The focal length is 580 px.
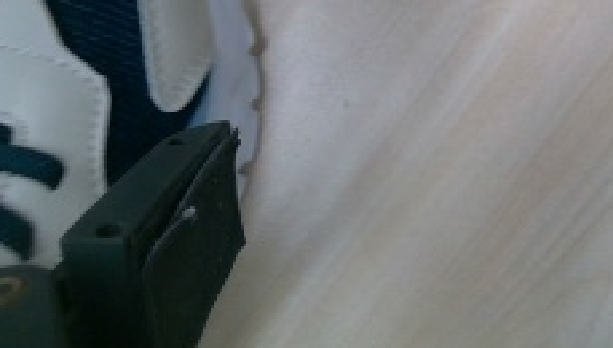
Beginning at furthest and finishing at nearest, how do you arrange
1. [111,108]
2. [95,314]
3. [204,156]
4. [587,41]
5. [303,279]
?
[303,279], [587,41], [111,108], [204,156], [95,314]

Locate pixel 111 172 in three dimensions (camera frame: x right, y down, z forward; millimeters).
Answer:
(-42, -1, 133)

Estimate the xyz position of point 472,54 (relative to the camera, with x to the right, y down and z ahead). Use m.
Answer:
(0.049, -0.035, 0.166)

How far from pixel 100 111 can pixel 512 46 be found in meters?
0.113

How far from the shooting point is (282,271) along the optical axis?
183 millimetres

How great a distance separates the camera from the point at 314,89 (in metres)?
0.175

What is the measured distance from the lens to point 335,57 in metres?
0.173

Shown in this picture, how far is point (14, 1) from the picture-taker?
0.446 ft

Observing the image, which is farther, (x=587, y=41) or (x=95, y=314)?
(x=587, y=41)

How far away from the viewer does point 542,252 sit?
0.168 meters

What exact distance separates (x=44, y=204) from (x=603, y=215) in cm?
14.6

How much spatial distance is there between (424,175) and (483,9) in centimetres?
5.3

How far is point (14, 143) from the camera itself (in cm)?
12.8

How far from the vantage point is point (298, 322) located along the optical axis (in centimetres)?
18.3

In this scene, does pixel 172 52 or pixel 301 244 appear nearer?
pixel 172 52

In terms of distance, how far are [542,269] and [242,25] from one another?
0.113 meters

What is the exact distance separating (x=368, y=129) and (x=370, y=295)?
1.98 inches

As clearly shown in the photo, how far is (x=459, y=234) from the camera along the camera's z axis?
0.172 meters

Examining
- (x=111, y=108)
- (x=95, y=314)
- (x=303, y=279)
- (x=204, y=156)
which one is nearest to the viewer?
(x=95, y=314)

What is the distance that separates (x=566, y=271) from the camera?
0.550 feet

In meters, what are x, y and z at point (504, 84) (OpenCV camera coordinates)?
(0.059, -0.026, 0.166)

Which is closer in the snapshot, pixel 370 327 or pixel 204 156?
pixel 204 156
